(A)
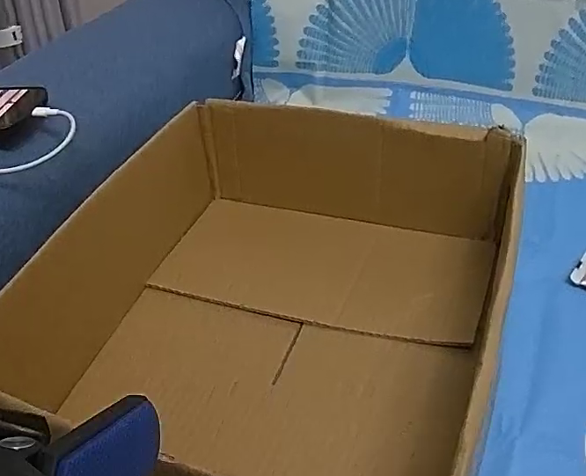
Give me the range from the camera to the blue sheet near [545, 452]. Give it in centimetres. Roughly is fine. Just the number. 39
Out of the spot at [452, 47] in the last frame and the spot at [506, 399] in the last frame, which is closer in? spot at [506, 399] in the last frame
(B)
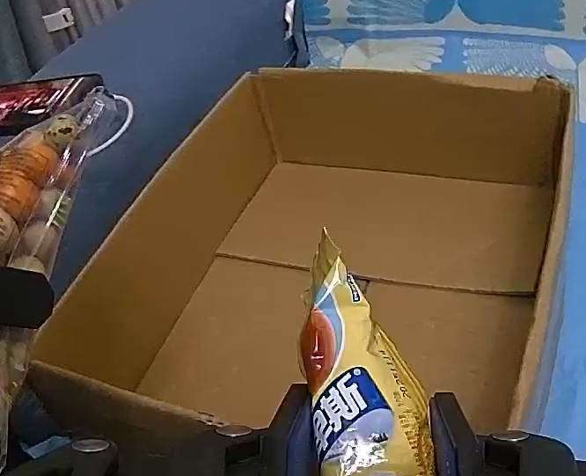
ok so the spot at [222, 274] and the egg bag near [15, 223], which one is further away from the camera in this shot spot at [222, 274]
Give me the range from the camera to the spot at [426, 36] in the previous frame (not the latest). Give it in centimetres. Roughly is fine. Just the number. 76
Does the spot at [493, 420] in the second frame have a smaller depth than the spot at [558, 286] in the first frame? yes
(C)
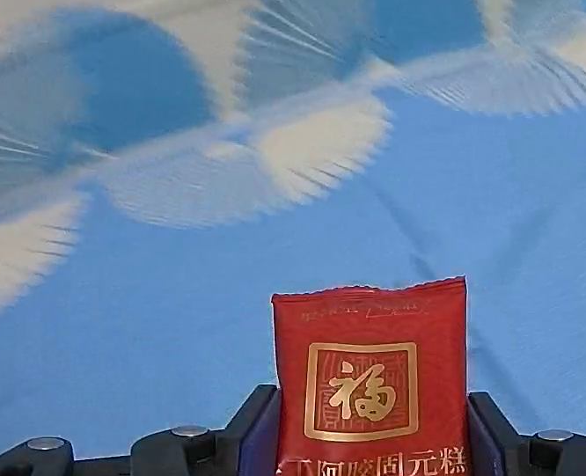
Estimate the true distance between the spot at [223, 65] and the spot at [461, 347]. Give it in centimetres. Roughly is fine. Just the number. 52
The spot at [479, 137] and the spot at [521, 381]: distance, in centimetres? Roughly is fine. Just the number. 26
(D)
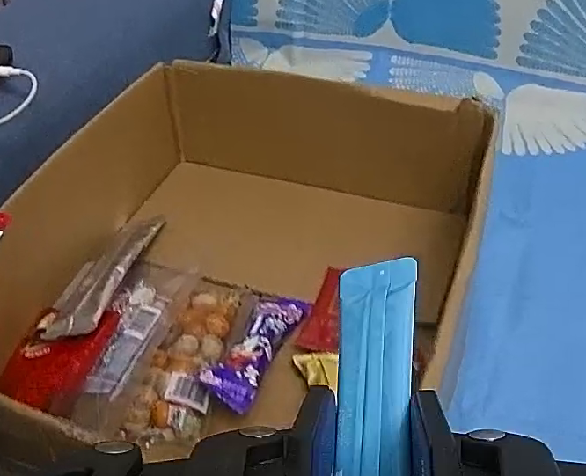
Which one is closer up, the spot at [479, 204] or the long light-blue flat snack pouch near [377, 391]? long light-blue flat snack pouch near [377, 391]
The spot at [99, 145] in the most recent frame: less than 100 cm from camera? yes
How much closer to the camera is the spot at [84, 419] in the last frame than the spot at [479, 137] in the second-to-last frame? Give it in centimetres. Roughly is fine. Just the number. 16
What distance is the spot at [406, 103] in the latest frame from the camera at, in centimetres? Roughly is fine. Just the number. 48
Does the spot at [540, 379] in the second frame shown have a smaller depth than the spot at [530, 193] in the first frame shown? yes
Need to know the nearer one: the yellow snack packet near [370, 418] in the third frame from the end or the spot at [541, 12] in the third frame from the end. yellow snack packet near [370, 418] in the third frame from the end
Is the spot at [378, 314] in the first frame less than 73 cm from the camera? yes
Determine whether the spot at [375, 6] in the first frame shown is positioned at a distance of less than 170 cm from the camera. yes
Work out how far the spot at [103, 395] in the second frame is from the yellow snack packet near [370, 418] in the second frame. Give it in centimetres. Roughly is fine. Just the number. 25
